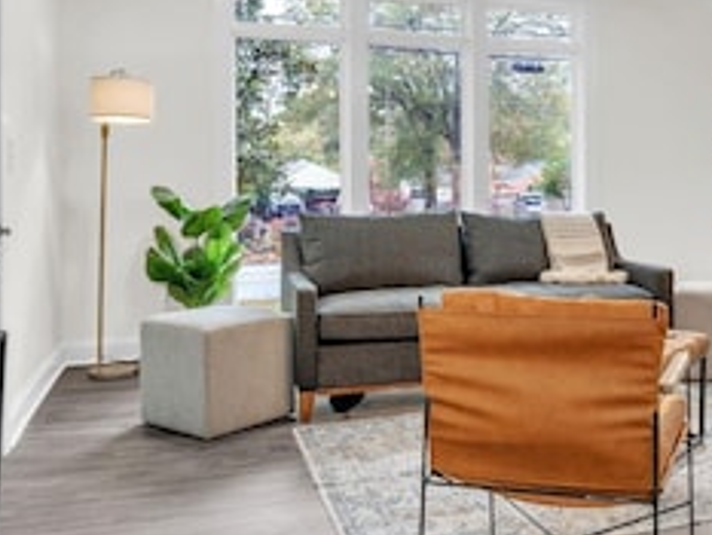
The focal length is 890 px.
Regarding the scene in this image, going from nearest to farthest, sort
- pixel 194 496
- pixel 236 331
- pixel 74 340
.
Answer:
pixel 194 496 → pixel 236 331 → pixel 74 340

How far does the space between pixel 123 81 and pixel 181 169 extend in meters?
0.90

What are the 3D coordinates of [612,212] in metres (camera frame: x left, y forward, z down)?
(-1.93, 6.40, -0.41)

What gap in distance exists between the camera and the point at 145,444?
4068mm

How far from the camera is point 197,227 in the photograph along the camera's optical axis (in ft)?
17.8

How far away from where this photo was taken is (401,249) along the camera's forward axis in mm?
4898

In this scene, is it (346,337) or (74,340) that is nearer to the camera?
(346,337)

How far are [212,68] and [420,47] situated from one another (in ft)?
4.54

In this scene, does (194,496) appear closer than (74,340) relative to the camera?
Yes

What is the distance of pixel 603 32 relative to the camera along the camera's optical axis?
629cm

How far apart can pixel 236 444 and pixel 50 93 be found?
8.20 ft

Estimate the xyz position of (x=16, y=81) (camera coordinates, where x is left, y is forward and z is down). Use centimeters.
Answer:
(148, 436, -87)

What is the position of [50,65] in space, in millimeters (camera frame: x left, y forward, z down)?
(1662, 5377, -1168)

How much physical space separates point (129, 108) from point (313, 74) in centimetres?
138

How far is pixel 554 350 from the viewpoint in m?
2.02

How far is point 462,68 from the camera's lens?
244 inches

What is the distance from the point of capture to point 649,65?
20.9 feet

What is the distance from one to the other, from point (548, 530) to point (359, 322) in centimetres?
167

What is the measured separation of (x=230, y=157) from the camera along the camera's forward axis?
19.5ft

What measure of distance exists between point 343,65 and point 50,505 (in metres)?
3.54

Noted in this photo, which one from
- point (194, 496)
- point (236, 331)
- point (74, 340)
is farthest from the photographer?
point (74, 340)

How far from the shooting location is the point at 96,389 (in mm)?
5168
